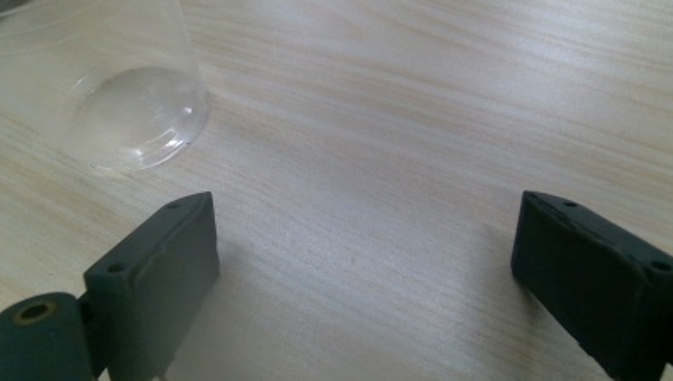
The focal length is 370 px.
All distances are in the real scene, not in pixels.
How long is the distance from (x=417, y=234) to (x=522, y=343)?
1.52 inches

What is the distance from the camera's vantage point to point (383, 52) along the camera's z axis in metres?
0.14

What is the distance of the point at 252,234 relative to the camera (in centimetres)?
10.7

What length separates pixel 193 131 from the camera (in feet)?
0.40

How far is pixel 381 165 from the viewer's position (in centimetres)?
11.9

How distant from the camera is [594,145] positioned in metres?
0.12

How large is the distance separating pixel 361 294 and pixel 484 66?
9.9 cm

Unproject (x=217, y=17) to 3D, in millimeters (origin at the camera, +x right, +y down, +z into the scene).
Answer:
(-50, -73, 151)

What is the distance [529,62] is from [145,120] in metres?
0.14

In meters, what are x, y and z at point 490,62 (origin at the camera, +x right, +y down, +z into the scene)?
(0.060, -0.049, 0.140)

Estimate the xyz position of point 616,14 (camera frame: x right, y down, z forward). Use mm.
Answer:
(118, -74, 154)

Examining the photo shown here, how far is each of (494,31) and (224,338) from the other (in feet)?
0.49

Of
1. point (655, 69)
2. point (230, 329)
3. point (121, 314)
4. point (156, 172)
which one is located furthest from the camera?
point (655, 69)

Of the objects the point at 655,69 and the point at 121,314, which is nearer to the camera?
the point at 121,314

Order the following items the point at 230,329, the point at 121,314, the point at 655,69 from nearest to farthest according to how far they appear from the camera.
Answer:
the point at 121,314
the point at 230,329
the point at 655,69

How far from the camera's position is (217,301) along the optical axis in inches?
3.85

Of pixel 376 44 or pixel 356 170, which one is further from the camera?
pixel 376 44

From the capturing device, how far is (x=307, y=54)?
5.58 inches

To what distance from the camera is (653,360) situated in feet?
0.20

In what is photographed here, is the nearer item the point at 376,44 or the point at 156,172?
the point at 156,172

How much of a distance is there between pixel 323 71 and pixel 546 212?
0.301 ft

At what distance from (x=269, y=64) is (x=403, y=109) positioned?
0.05m

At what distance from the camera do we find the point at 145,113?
0.12 metres
